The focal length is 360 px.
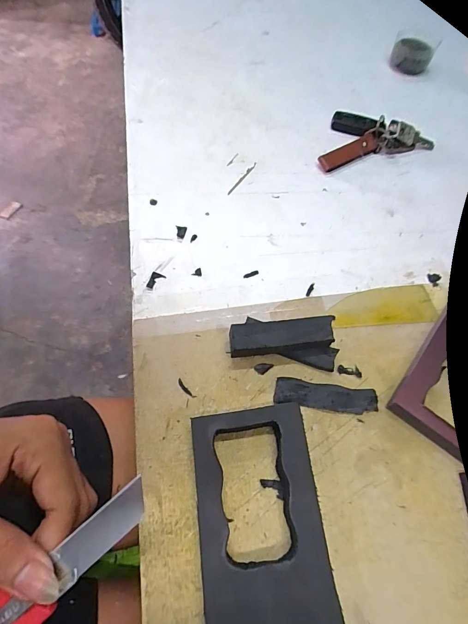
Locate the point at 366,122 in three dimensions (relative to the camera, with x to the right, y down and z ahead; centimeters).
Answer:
(16.6, -23.9, 44.8)

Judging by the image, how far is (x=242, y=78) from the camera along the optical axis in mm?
504

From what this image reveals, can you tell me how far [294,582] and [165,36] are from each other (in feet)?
2.191

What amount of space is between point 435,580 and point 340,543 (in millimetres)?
63

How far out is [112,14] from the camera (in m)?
2.026

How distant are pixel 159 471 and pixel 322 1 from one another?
2.578ft

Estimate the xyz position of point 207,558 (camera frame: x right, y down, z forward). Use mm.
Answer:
(-17, 150, 218)

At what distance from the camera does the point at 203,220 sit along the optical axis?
0.383 metres

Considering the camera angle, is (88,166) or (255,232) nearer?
(255,232)

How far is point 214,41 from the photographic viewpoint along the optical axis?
0.531m

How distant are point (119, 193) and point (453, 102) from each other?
3.707ft

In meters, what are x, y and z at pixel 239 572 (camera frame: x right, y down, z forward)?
(0.003, 0.157, 0.215)

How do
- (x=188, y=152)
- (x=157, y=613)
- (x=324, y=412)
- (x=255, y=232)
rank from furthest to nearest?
(x=188, y=152) → (x=255, y=232) → (x=324, y=412) → (x=157, y=613)

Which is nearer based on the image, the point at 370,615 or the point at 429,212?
the point at 370,615

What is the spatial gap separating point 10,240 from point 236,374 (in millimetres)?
1279

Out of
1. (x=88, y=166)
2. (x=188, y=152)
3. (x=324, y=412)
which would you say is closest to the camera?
(x=324, y=412)

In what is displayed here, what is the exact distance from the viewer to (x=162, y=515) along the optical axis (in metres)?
0.245

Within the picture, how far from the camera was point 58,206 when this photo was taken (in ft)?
4.301

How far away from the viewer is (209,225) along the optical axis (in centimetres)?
37.9

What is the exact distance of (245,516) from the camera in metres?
0.247

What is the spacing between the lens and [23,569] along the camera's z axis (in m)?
0.166

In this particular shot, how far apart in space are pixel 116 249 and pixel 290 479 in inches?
43.80

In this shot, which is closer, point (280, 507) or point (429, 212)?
point (280, 507)
